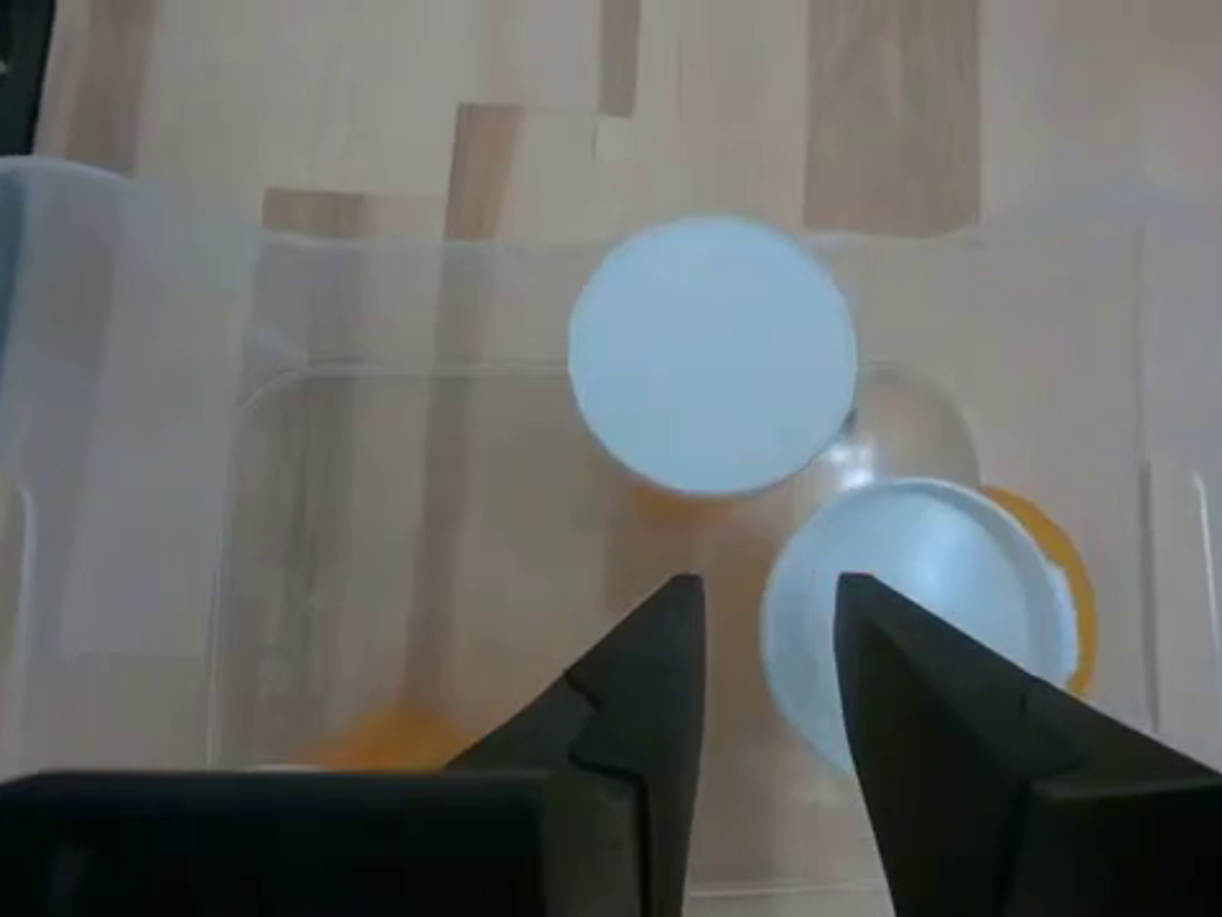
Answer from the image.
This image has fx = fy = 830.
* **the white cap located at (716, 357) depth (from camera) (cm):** 12.6
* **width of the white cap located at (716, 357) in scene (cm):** 4.4
